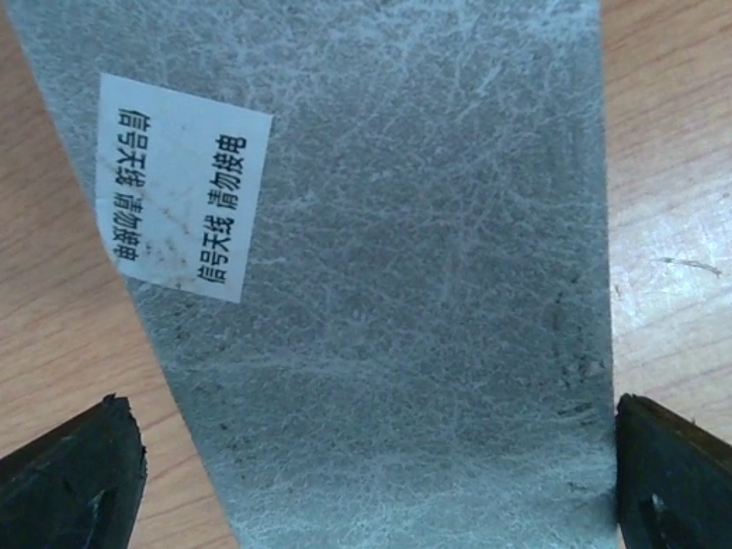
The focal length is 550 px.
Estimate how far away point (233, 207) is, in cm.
6.9
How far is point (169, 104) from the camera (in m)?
0.064
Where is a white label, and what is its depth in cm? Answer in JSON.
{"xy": [179, 155], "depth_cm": 6.7}
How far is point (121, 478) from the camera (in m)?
0.089
